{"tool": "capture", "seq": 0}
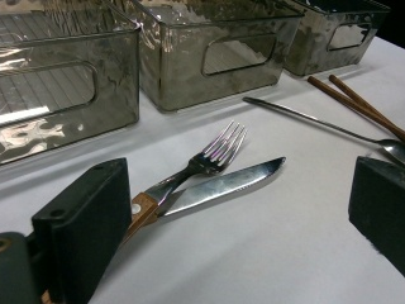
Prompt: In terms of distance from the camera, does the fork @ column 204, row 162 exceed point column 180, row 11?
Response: nope

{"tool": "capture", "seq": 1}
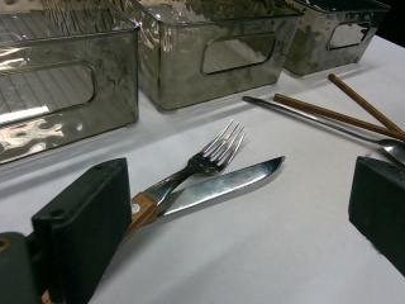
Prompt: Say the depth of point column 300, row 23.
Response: around 11.6 in

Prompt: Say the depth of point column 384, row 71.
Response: around 15.1 in

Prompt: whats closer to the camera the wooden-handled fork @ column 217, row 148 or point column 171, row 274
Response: point column 171, row 274

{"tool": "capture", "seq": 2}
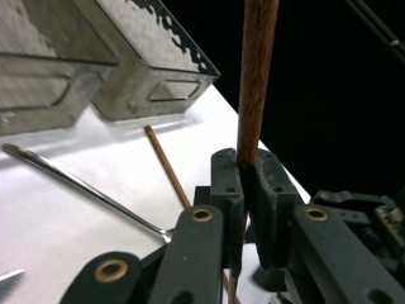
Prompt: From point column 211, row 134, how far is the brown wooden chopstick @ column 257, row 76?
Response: around 13.4 in

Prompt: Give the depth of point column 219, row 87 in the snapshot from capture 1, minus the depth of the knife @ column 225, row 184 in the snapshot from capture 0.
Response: 2.6 in

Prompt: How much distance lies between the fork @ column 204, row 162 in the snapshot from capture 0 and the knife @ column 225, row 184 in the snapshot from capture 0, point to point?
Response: around 0.9 in

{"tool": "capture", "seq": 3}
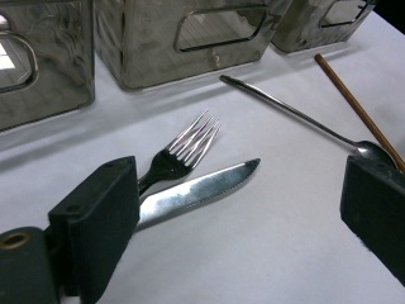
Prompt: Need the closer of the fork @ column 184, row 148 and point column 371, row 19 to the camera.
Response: the fork @ column 184, row 148

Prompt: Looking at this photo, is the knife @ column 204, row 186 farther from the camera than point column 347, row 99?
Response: nope

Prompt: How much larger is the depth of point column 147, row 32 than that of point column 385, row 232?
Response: around 3.7 in

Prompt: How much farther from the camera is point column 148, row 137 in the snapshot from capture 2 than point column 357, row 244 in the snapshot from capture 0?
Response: 5.5 in

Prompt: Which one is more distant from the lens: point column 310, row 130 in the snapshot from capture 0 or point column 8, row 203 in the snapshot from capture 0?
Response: point column 310, row 130 in the snapshot from capture 0

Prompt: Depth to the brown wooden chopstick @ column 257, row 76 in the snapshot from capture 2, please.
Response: around 3.0 in

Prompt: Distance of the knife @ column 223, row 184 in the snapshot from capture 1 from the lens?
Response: around 7.4 in

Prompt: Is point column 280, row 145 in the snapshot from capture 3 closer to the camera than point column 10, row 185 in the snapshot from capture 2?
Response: nope

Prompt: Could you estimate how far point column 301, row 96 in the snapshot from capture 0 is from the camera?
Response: around 11.7 in

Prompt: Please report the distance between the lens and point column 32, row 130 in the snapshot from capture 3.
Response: around 6.6 in

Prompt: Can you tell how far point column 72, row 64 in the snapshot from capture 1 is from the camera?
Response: around 6.4 in

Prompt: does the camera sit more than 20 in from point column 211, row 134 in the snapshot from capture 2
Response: nope

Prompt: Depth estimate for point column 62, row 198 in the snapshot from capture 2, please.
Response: around 8.0 in

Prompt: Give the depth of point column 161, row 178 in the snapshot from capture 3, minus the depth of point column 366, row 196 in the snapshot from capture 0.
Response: 3.3 in

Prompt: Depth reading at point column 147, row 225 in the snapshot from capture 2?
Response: around 9.0 in

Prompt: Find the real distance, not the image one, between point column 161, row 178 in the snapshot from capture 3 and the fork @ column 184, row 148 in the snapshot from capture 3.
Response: around 1.3 in

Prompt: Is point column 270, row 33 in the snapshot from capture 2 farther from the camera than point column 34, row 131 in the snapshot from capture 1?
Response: nope

